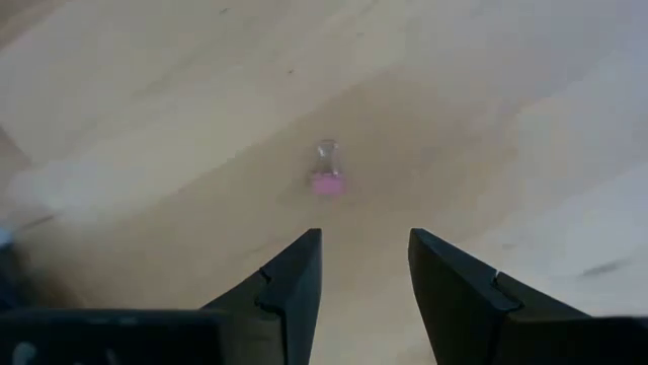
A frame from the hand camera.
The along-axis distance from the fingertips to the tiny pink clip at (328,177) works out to 2.6 inches.
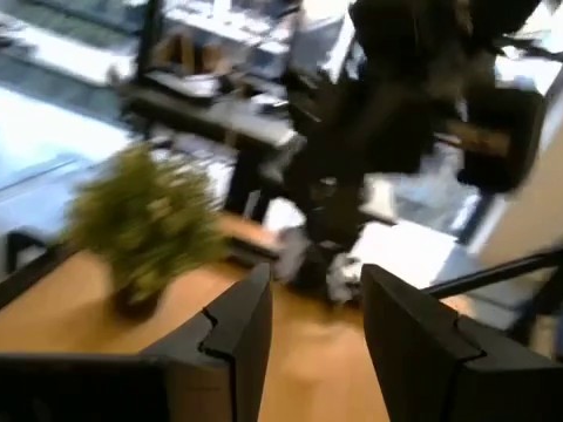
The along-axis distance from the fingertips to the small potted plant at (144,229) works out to 10.5 inches.
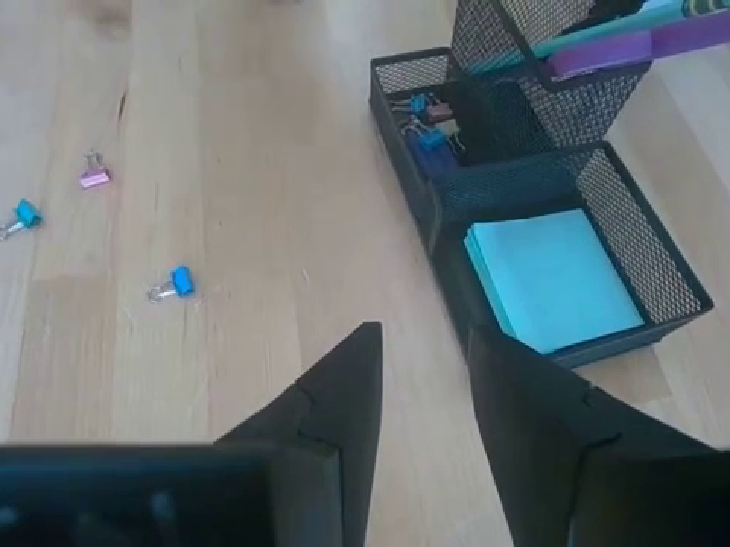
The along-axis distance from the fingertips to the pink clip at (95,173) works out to 7.9 inches.
